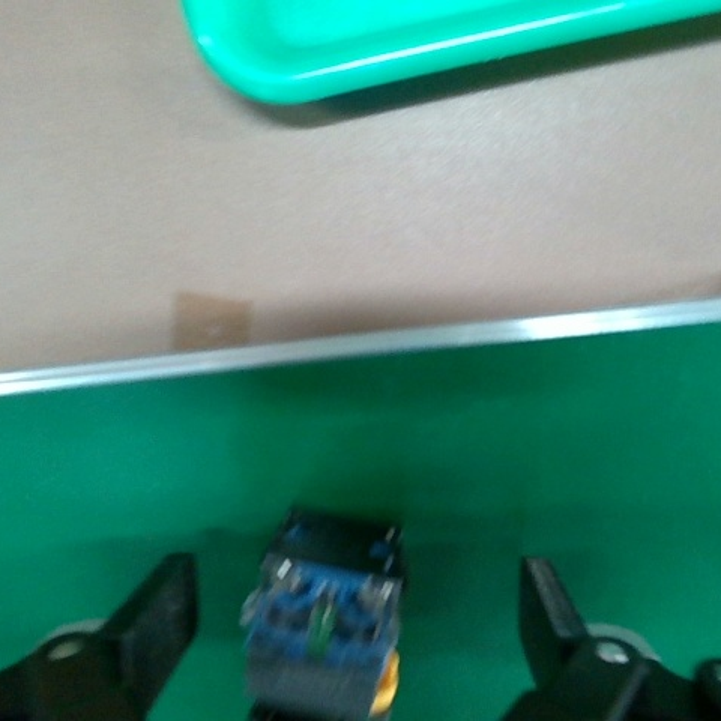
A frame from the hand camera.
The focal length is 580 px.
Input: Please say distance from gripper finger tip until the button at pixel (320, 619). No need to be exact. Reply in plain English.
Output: The Euclidean distance from the gripper fingertips to the button at pixel (320, 619) is 3 centimeters.
